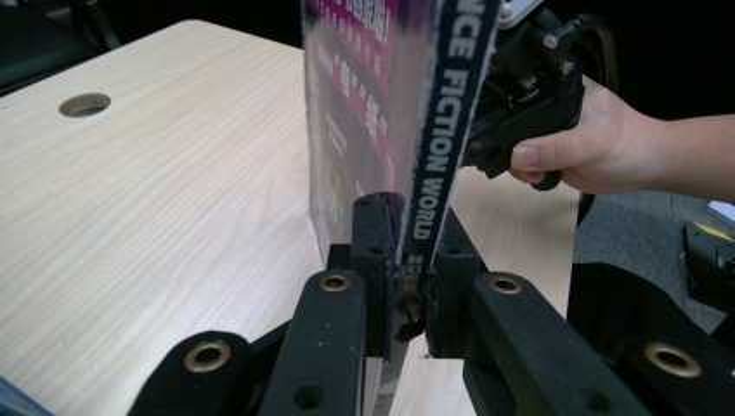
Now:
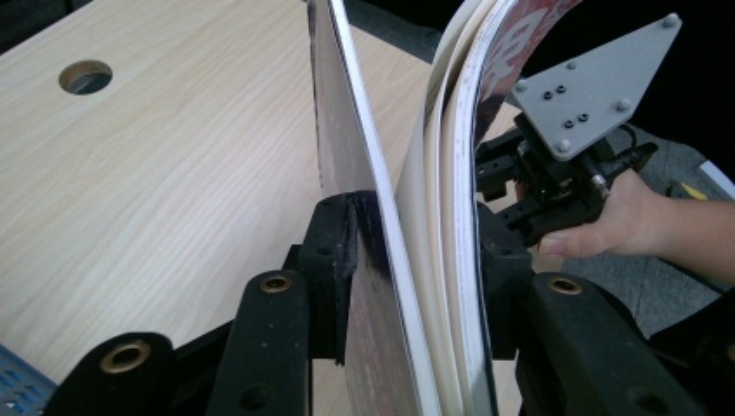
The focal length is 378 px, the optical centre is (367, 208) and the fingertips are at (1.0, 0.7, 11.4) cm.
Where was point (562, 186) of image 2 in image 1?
[528, 87]
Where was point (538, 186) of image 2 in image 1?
[504, 95]
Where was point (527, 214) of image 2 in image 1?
[497, 121]
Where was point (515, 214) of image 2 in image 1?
[484, 125]
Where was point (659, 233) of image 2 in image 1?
[649, 144]
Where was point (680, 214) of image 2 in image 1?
[670, 128]
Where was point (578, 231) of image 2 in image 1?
[552, 138]
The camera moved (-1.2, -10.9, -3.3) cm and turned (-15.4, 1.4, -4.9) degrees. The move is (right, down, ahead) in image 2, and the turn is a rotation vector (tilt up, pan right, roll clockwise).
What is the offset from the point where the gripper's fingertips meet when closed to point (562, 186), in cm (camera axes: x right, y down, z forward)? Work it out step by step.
Match in image 1: (528, 87)
Lens distortion: small
Corrected for the turn = (528, 87) rotated by (15.4, -1.4, 4.9) degrees = (553, -20)
Parallax in y = -20 − 186 = -206 px
Pixels from centre = -20 − 208 = -228 px
Depth = (focal length × move down − pixels from centre × move ahead) ÷ parallax = (378 × (-10.9) − (-228) × (-3.3)) ÷ (-206) = (-4120.2 − 752.4) ÷ (-206) = -4872.6 ÷ (-206) = 23.7 cm
Right of the camera = (x − centre x) × depth ÷ focal length = (562 − 367) × 23.7 ÷ 378 = 12.2 cm
Down from the camera = (y − centre y) × depth ÷ focal length = (186 − 208) × 23.7 ÷ 378 = -1.4 cm
From the fingertips = (right, down, depth) − fingertips = (12.2, -1.4, 23.7) − (1.0, 0.7, 11.4) = (11.2, -2.1, 12.3) cm
Is that point where the fingertips would close? no
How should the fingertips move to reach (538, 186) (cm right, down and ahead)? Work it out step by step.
Match in image 1: (504, 95)
Lens distortion: small
Corrected for the turn = (504, 95) rotated by (15.4, -1.4, 4.9) degrees = (525, -13)
Parallax in y = -13 − 186 = -199 px
Pixels from centre = -13 − 208 = -221 px
Depth = (focal length × move down − pixels from centre × move ahead) ÷ parallax = (378 × (-10.9) − (-221) × (-3.3)) ÷ (-199) = (-4120.2 − 729.3) ÷ (-199) = -4849.5 ÷ (-199) = 24.4 cm
Right of the camera = (x − centre x) × depth ÷ focal length = (538 − 367) × 24.4 ÷ 378 = 11.0 cm
Down from the camera = (y − centre y) × depth ÷ focal length = (186 − 208) × 24.4 ÷ 378 = -1.4 cm
From the fingertips = (right, down, depth) − fingertips = (11.0, -1.4, 24.4) − (1.0, 0.7, 11.4) = (10.0, -2.1, 13.0) cm
Is that point where the fingertips would close? no
